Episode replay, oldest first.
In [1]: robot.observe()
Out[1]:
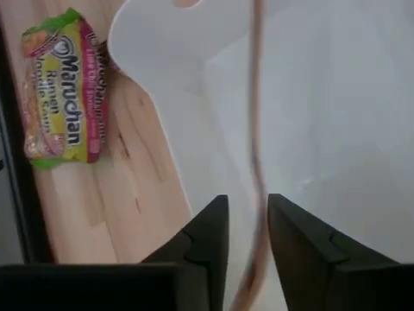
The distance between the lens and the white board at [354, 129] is 0.160 m.
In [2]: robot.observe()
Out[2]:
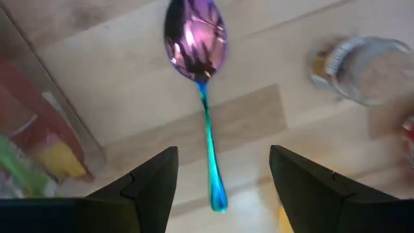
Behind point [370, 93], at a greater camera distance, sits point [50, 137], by 0.020 m.
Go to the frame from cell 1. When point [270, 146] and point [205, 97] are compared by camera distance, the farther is point [205, 97].
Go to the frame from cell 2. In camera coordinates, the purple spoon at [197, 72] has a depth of 0.148 m.
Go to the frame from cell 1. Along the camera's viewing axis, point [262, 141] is 0.189 m out.
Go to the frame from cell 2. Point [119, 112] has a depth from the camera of 0.165 m.
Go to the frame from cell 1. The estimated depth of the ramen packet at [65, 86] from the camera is 0.253 m.
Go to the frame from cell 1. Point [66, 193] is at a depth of 0.310 m.
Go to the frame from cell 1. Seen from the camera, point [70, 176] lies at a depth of 0.308 m.
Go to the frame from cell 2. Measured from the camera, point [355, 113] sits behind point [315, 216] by 0.113 m.
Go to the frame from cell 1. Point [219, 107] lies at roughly 0.211 m from the camera.
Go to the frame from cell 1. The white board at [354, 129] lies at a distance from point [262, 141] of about 0.057 m.
